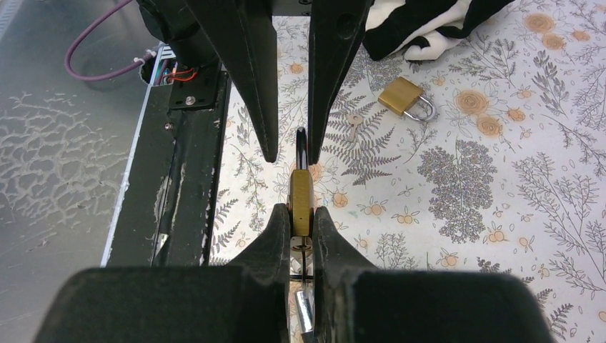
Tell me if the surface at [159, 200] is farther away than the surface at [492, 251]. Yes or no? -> Yes.
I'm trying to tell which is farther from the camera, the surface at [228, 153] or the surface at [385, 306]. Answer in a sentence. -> The more distant is the surface at [228, 153].
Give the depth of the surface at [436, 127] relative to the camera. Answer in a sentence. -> It's about 15.6 inches away.
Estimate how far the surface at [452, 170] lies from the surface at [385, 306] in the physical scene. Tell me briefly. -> 14.9 inches
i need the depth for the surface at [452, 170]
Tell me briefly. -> 14.5 inches.
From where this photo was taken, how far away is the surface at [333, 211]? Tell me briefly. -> Roughly 14.4 inches.
